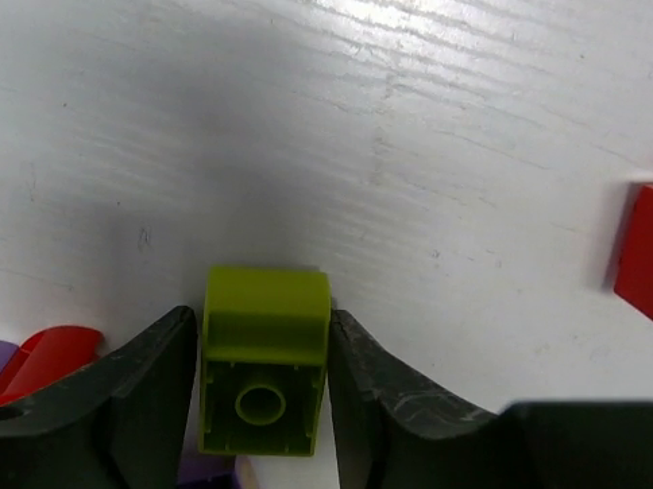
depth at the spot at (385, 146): 14 cm.
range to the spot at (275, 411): 14 cm.
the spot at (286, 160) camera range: 13 cm.
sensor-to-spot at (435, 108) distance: 13 cm.
